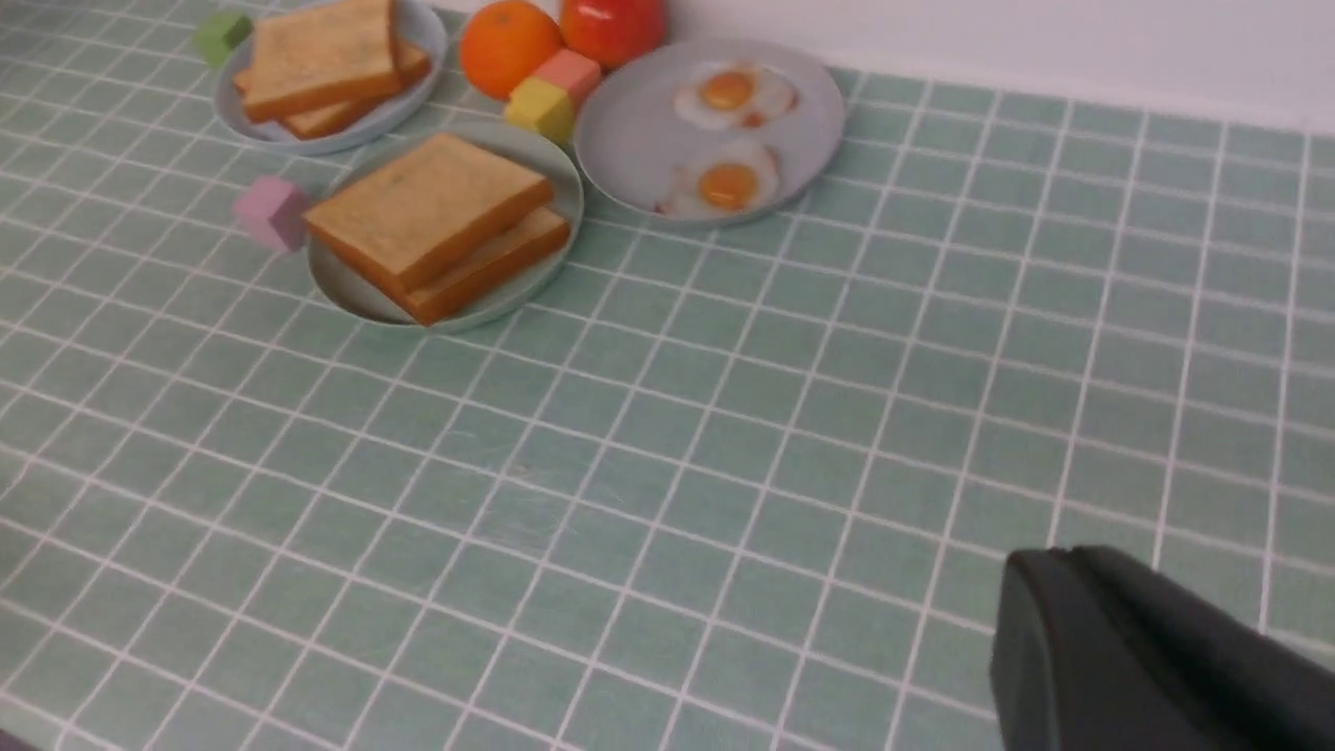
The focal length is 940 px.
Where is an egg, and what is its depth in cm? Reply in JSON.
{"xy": [734, 95], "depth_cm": 68.9}
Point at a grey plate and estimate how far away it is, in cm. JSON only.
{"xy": [632, 137], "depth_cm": 68.3}
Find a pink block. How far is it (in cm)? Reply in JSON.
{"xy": [271, 207], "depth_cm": 64.2}
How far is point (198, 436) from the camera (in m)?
0.584
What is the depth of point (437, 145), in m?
0.610
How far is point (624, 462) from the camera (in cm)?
53.3
